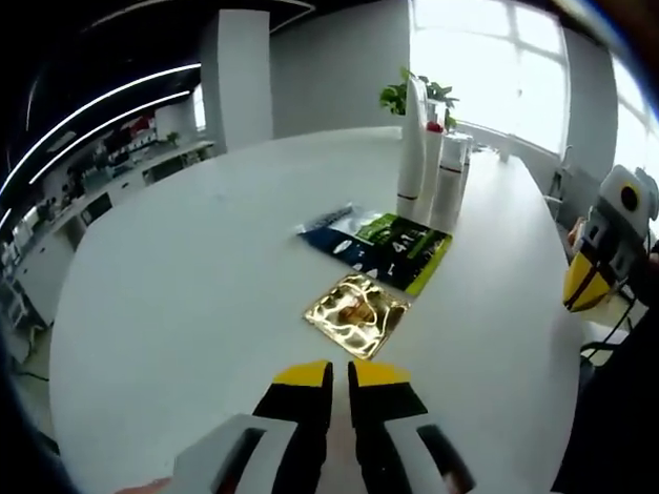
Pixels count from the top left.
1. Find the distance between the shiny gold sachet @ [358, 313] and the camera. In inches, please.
6.4 in
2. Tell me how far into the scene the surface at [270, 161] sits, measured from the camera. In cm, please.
59.9 cm
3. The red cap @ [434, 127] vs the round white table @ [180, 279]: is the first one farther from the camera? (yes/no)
yes
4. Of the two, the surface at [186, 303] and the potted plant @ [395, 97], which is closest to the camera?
the surface at [186, 303]
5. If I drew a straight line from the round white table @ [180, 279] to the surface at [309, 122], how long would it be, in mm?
3143 mm
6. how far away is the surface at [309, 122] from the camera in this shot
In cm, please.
278.3 cm
